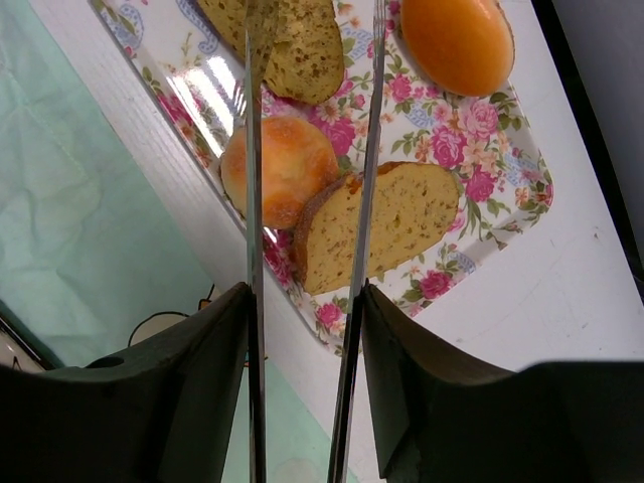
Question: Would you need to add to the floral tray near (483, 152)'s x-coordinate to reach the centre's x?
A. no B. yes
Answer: A. no

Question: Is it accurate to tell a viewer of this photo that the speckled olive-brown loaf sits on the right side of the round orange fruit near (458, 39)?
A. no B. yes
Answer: A. no

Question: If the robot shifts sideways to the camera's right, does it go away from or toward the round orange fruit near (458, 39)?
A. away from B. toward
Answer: B. toward

